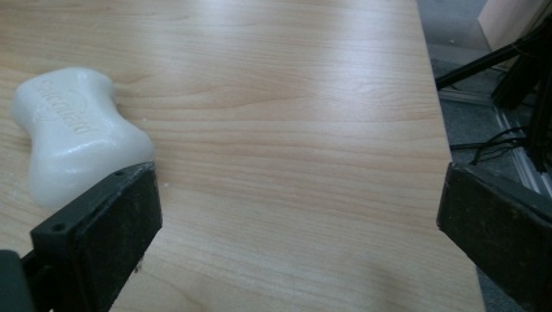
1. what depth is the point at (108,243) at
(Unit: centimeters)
6
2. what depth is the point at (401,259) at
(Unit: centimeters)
12
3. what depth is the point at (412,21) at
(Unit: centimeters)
25
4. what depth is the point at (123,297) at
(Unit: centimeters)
11
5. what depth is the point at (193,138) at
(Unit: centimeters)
16
